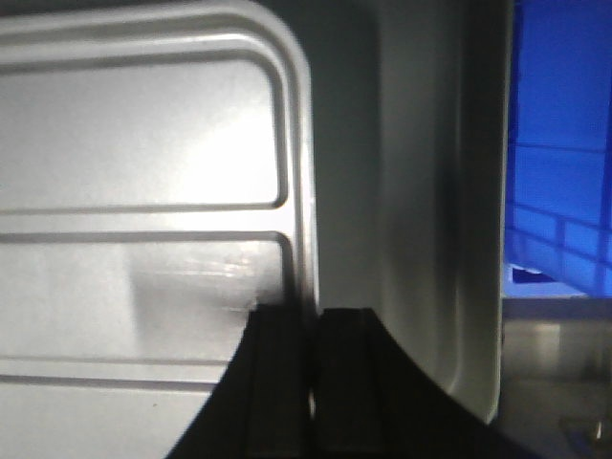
measured depth of the point at <278, 324> (inches): 4.2
the point at <83, 345> / the point at <104, 311> distance (inches): 0.5
closer to camera (the point at <54, 122> vs the point at <247, 365>): point at <247, 365>
the point at <83, 345> observed depth (inches): 5.0
